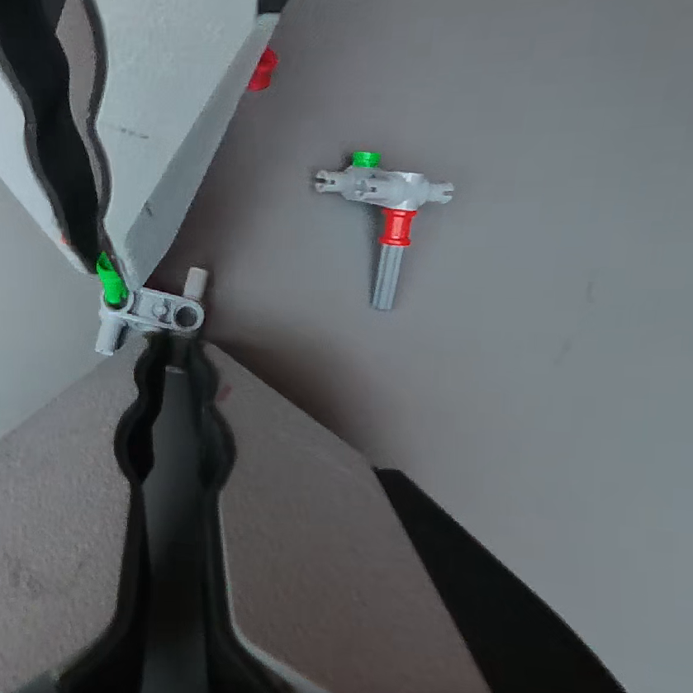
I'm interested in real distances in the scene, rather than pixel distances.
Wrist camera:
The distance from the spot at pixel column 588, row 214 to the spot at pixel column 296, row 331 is 9 cm.
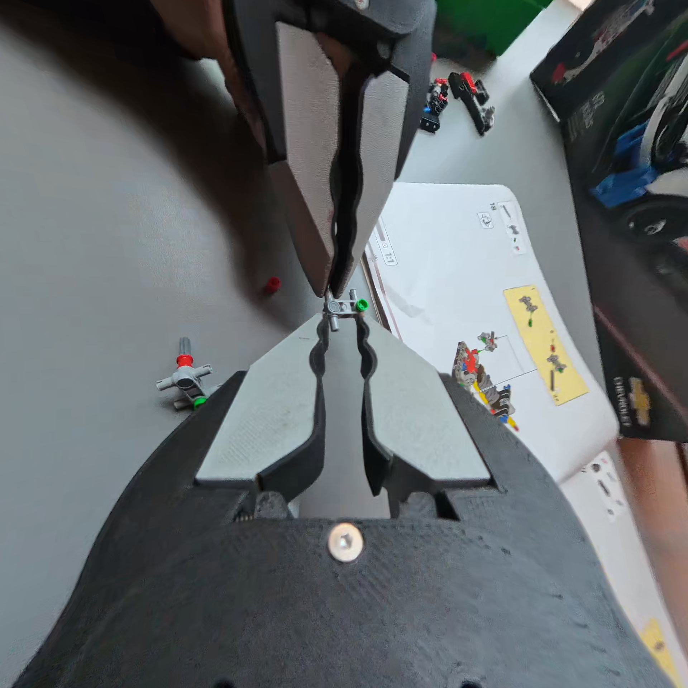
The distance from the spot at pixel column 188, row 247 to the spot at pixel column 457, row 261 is 20 cm.
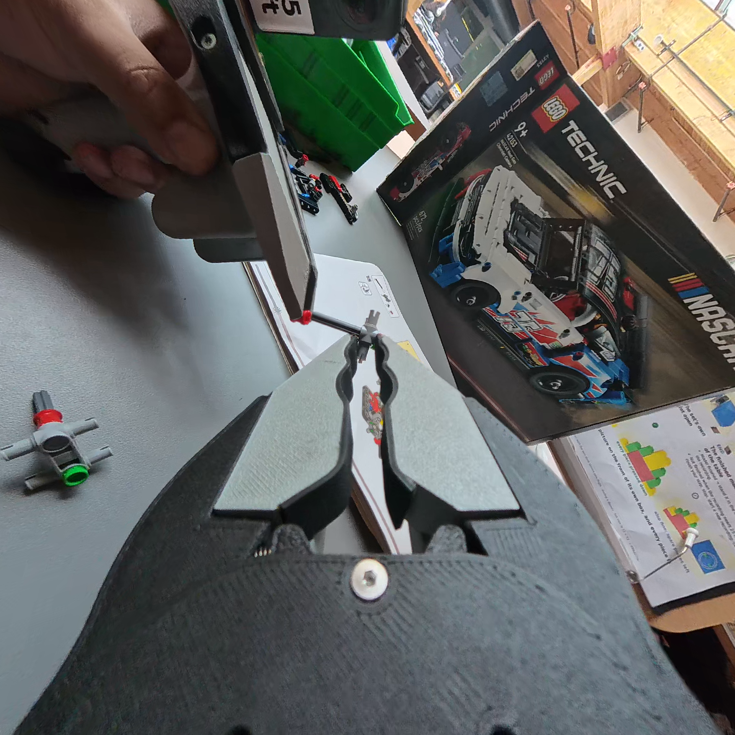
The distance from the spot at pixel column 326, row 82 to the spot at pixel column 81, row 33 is 31 cm.
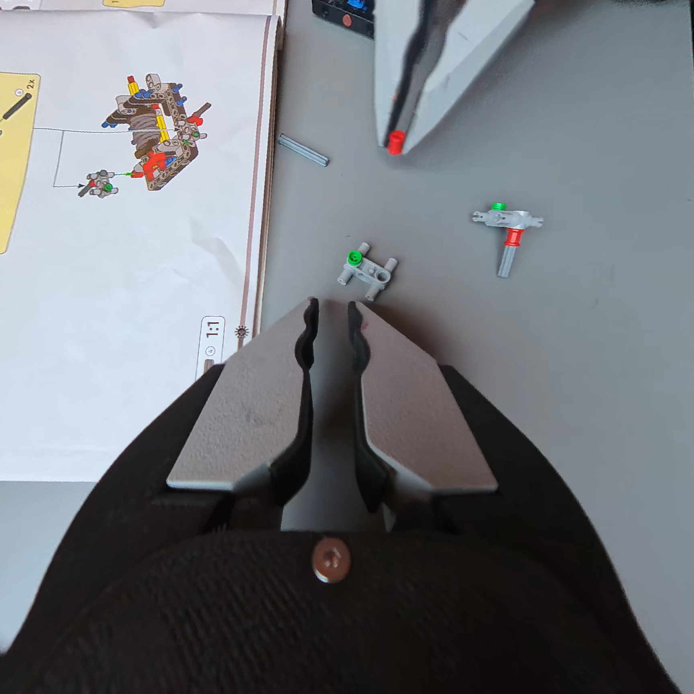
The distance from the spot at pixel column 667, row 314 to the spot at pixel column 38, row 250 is 32 cm.
